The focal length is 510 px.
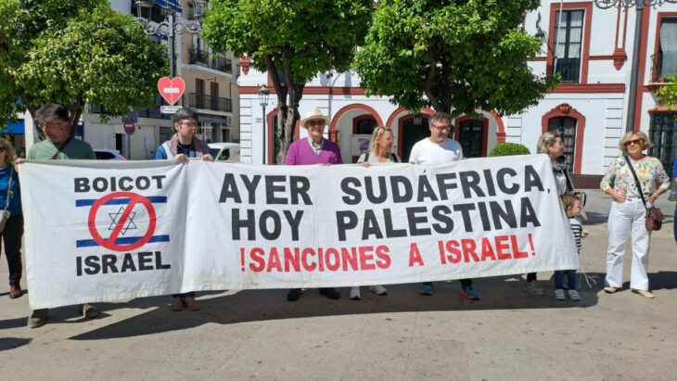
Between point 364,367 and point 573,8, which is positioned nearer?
point 364,367

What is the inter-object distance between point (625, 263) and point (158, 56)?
1217 centimetres

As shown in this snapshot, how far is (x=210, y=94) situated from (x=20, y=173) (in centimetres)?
4149

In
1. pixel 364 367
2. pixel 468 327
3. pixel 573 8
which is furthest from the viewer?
pixel 573 8

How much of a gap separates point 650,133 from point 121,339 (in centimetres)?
2031

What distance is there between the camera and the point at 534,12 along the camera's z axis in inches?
760

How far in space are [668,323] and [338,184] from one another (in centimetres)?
338

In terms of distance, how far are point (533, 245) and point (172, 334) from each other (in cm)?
353

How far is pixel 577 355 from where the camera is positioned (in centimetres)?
402

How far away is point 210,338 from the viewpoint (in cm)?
432

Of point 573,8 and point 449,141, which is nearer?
point 449,141

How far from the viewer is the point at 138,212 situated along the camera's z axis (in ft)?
15.0

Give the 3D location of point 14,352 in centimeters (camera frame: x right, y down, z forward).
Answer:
(-256, 128, 402)

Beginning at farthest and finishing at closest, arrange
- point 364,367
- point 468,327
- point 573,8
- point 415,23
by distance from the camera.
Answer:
point 573,8 → point 415,23 → point 468,327 → point 364,367

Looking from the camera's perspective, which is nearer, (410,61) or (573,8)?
(410,61)

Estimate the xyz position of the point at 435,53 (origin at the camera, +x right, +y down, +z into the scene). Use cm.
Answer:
(196, -278, 1031)

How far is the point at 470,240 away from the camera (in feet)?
16.5

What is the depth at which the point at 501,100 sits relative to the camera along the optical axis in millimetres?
10828

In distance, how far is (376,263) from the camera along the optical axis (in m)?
4.93

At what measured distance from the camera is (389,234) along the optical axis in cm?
498

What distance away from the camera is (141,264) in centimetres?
451

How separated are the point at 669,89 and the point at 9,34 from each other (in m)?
14.4

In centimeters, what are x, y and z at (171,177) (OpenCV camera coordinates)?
(-154, -12, 469)
